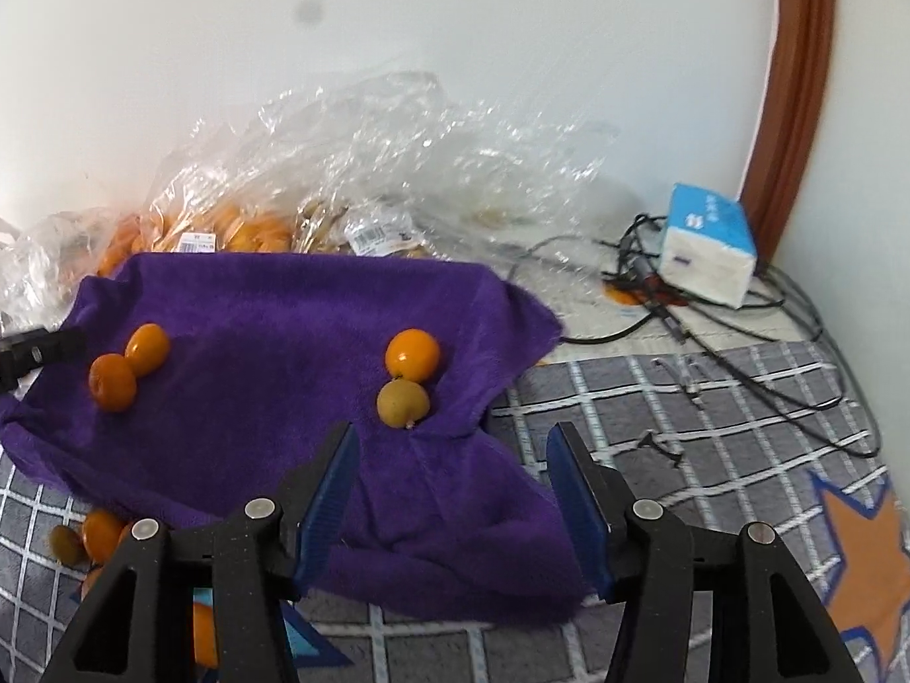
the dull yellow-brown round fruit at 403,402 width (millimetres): 28
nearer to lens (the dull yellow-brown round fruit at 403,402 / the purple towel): dull yellow-brown round fruit
